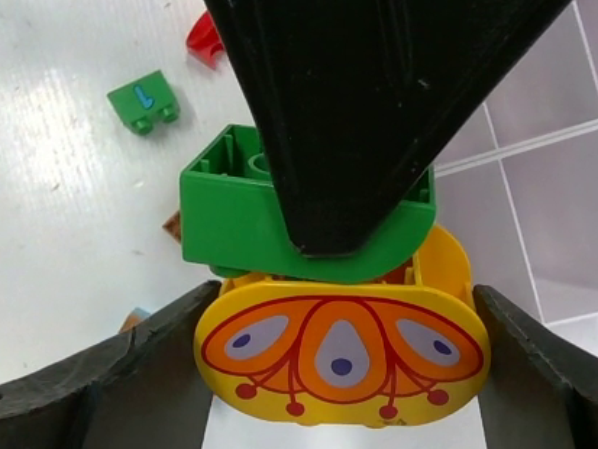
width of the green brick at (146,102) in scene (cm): 3.2
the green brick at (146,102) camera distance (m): 0.309
